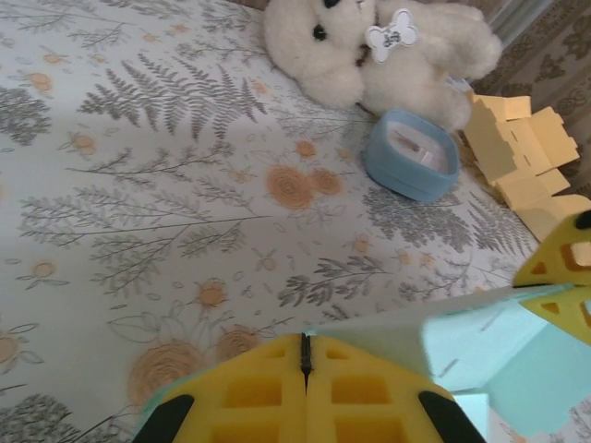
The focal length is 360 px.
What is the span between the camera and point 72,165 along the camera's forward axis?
0.227 metres

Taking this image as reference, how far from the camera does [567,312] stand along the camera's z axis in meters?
0.128

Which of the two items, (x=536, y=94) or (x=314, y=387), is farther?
(x=536, y=94)

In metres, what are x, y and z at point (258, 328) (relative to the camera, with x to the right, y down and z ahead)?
(-0.026, 0.067, 0.227)

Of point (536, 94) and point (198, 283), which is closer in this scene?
point (198, 283)

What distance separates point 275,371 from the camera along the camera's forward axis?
7.1 cm

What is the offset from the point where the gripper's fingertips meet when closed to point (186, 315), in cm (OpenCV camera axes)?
(-6.8, 2.1, 11.8)

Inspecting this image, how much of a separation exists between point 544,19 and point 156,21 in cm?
64.1

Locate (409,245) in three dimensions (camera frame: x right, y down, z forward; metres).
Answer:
(0.104, 0.022, 0.337)

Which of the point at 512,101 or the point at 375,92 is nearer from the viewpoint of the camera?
the point at 375,92

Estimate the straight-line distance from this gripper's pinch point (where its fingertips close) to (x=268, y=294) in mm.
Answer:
152

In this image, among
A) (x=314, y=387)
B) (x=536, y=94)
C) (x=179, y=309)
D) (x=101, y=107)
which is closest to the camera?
(x=314, y=387)

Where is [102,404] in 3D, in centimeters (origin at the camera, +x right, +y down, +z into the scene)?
(-9.4, 8.8, 17.1)

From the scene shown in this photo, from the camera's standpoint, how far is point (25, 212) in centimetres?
20.0

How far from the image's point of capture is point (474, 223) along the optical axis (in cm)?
41.1

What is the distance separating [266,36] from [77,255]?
287 mm

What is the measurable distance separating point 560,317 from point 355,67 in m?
0.305

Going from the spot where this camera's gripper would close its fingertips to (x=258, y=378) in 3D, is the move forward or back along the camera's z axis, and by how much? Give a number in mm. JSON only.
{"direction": "back", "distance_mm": 24}

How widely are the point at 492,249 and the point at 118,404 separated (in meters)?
0.385

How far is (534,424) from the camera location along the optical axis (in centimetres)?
21.2

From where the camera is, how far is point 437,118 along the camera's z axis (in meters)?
0.391

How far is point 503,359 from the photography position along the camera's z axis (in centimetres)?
21.8

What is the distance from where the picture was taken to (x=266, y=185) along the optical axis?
295 millimetres

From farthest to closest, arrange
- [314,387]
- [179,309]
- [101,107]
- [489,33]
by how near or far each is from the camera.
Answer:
1. [489,33]
2. [101,107]
3. [179,309]
4. [314,387]

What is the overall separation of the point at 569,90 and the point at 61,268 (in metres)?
0.740

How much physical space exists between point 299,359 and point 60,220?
19.3 centimetres

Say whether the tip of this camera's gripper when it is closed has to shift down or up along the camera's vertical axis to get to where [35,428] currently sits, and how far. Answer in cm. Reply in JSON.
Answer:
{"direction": "down", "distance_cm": 5.6}
